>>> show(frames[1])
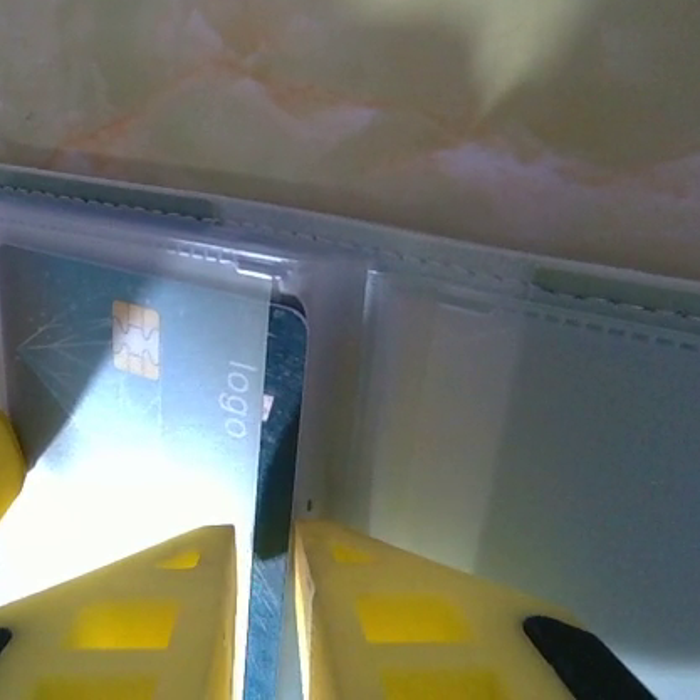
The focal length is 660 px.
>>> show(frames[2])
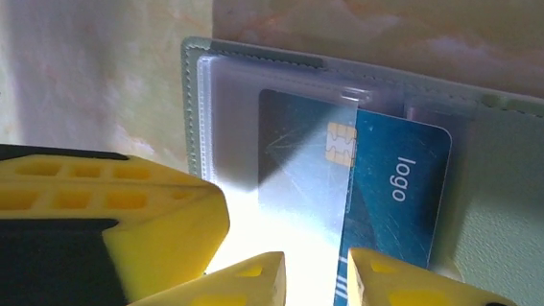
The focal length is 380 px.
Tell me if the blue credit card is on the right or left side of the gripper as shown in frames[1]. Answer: Left.
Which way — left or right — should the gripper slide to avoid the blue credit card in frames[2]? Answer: Left.
